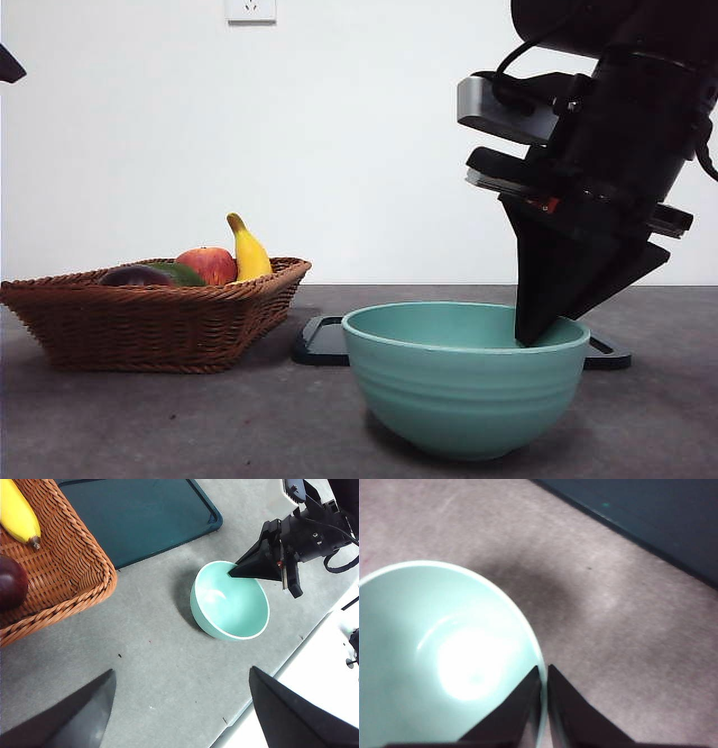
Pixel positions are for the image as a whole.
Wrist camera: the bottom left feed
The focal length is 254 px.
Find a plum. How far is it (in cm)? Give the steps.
Location: (9, 583)
Edge pixels: (14, 560), (14, 608)
Size in the image = 608 - 560 = 48 px
Actual size ≈ 4.7 cm
Distance from the camera = focal length × actual size / size in the image = 254 × 4.7 / 48 = 24.9 cm
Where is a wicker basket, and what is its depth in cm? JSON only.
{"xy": [75, 563], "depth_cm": 30.2}
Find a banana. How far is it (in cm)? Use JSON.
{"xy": [16, 509], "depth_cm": 27.9}
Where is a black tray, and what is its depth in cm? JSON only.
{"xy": [129, 512], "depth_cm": 40.4}
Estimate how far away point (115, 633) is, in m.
0.321
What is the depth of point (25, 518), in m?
0.280
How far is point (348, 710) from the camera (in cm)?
42.9
